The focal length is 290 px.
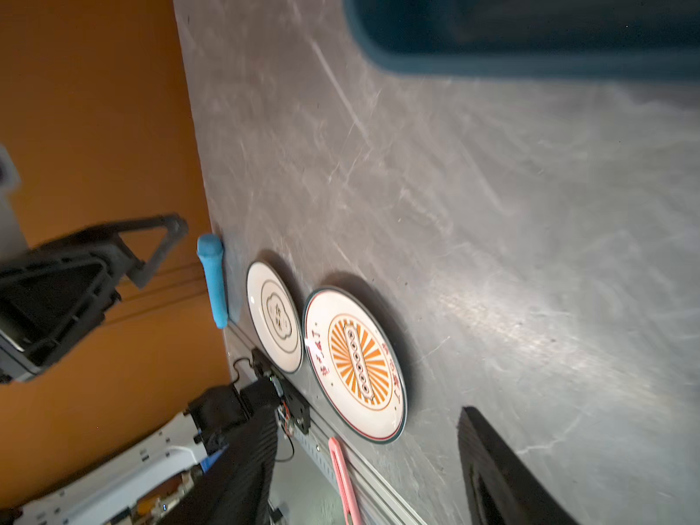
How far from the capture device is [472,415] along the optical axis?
8.6cm

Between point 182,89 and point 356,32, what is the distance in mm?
577

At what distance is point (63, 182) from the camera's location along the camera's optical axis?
53.1cm

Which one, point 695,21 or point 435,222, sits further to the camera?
point 435,222

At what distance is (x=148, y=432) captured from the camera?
0.771 metres

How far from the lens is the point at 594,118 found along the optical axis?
0.144 m

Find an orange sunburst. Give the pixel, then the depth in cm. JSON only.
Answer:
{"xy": [355, 364], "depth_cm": 35.9}

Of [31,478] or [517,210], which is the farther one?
[31,478]

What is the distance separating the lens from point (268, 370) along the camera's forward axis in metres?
0.592

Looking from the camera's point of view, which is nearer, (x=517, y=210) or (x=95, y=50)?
(x=517, y=210)

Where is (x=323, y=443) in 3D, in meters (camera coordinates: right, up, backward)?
(-0.042, -0.279, -0.499)

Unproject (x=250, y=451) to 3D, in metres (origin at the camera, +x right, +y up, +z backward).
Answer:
(-0.025, -0.045, -0.078)

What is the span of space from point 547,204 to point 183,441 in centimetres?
53.9

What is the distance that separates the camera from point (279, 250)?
448 mm

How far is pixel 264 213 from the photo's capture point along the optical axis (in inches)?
18.09

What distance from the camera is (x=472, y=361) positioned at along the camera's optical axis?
0.781 feet

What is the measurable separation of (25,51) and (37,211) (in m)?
0.229

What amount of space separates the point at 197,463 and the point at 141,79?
62.0 centimetres

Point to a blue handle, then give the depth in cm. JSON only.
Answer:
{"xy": [213, 287], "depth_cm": 66.4}
